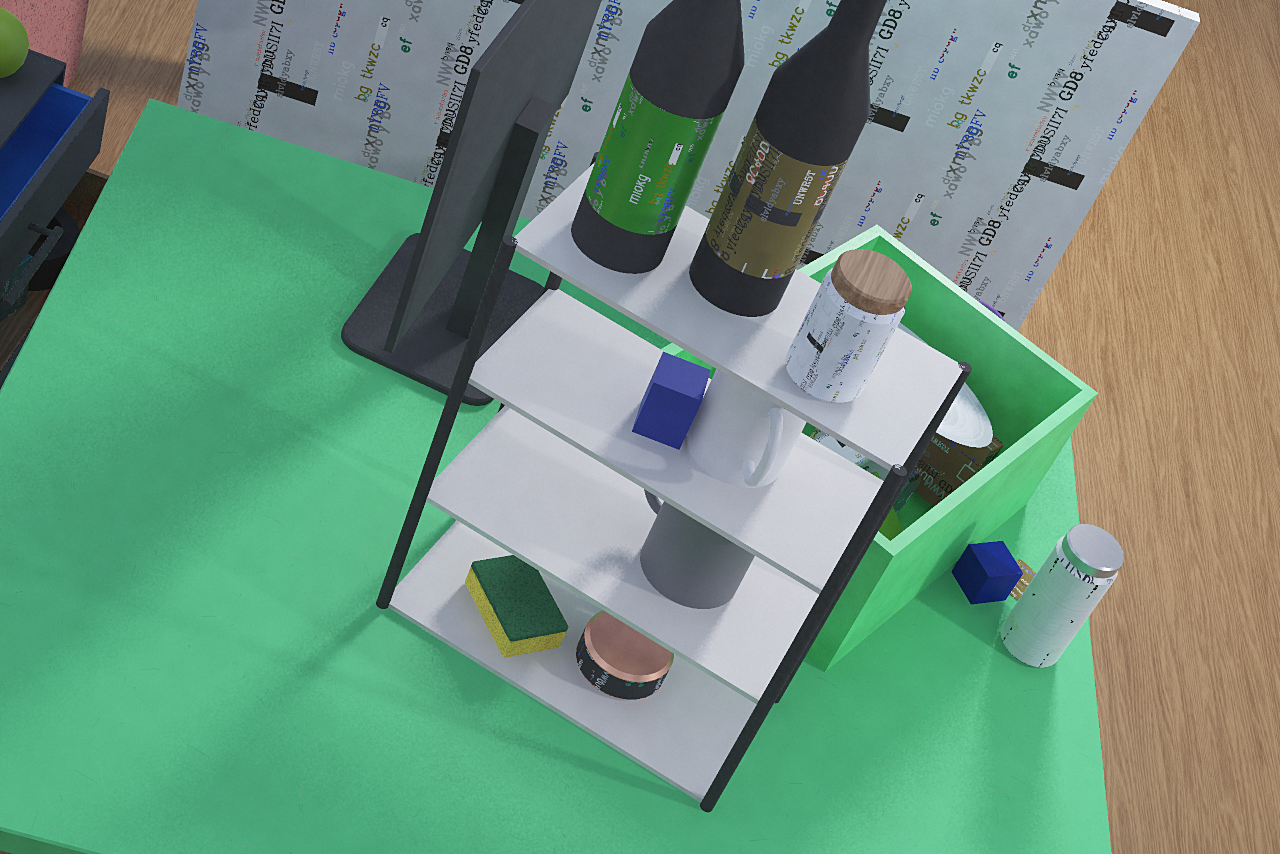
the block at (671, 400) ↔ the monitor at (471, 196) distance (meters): 0.37
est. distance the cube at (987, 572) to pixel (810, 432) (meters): 0.26
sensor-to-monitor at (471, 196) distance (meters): 1.87
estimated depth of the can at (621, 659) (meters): 1.81
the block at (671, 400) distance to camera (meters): 1.62
